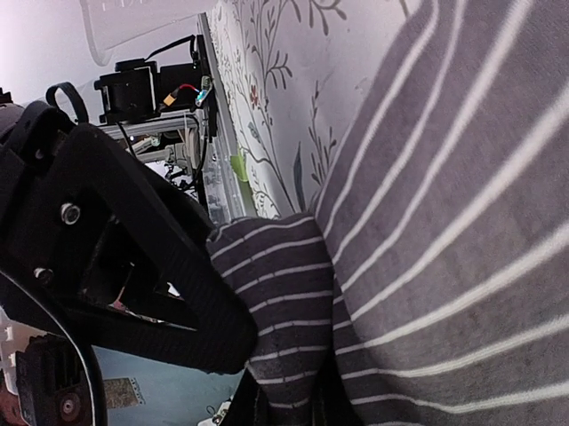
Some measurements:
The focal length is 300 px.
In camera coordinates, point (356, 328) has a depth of 6.5 centimetres.
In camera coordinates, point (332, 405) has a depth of 6.3 centimetres.
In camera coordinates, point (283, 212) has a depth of 14.8 centimetres.
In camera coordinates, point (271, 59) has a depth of 12.7 centimetres.
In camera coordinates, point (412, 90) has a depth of 4.5 centimetres.
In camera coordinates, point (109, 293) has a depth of 11.5 centimetres.
